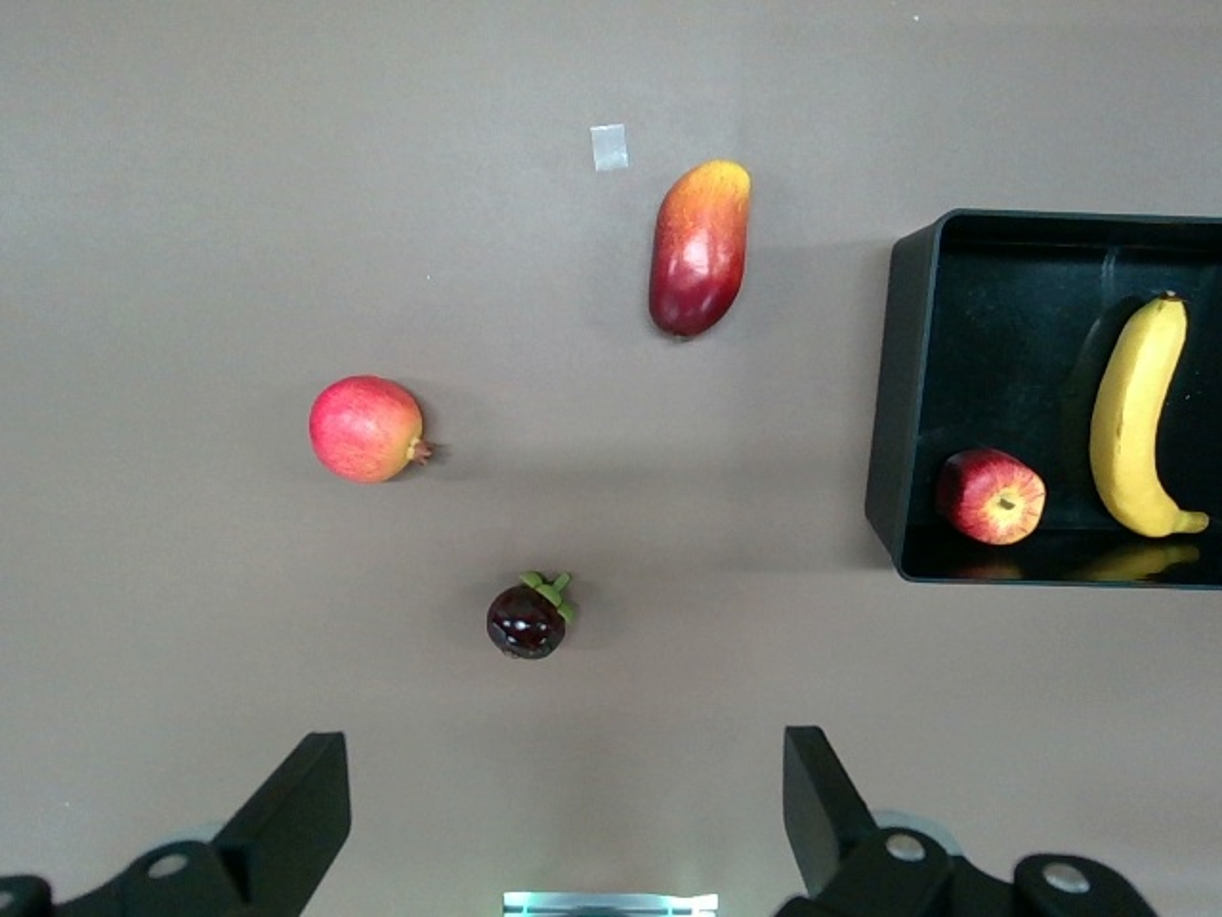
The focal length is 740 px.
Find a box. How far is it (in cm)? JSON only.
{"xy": [898, 411], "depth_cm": 51.0}
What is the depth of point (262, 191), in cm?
53.5
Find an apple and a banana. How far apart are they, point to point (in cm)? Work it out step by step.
Apple: at (991, 497), depth ≈ 52.2 cm
Banana: at (1137, 415), depth ≈ 53.8 cm
Gap in the image plane ≈ 13.0 cm
Depth gap = 53.8 - 52.2 = 1.6 cm
Distance = sqrt(gap in the image plane^2 + depth gap^2) = sqrt(13.0^2 + 1.6^2) = 13.1 cm
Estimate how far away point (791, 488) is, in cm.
58.6
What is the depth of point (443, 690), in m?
0.630
